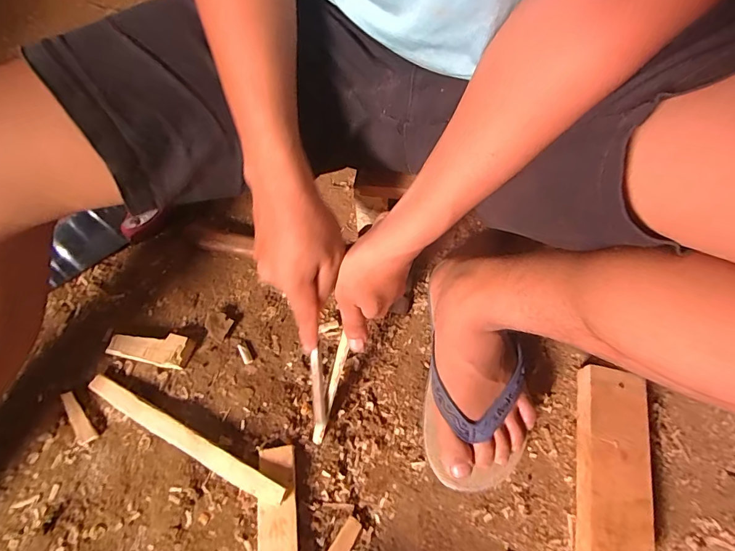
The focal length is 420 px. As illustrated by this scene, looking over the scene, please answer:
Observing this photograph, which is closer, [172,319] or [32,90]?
[32,90]

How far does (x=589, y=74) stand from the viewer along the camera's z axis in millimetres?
199

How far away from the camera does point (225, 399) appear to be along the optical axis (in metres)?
0.439

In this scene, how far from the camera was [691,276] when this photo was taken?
16.8cm

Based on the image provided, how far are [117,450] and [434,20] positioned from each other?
47.2 centimetres

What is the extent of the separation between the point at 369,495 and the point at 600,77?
397mm

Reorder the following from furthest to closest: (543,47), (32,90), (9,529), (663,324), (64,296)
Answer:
1. (64,296)
2. (9,529)
3. (32,90)
4. (543,47)
5. (663,324)

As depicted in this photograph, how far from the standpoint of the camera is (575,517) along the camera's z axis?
403 mm

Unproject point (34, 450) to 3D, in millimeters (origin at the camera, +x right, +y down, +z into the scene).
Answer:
(-326, 172, 409)

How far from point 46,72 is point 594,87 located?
351 millimetres

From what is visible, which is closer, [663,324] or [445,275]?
[663,324]

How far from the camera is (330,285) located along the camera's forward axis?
0.355m

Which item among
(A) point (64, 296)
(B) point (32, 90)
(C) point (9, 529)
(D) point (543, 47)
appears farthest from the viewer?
(A) point (64, 296)

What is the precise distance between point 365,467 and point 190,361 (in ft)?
0.712

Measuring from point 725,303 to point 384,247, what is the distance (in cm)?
20.7

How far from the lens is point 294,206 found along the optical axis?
306mm

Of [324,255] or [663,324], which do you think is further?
[324,255]

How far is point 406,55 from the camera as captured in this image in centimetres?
28.0

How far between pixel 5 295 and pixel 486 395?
1.371 feet

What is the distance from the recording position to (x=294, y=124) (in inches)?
11.77

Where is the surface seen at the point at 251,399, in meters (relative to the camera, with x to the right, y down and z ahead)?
(-0.122, 0.131, 0.438)

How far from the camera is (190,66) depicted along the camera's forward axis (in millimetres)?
311

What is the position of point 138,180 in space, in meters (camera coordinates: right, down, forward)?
(-0.176, -0.074, 0.320)
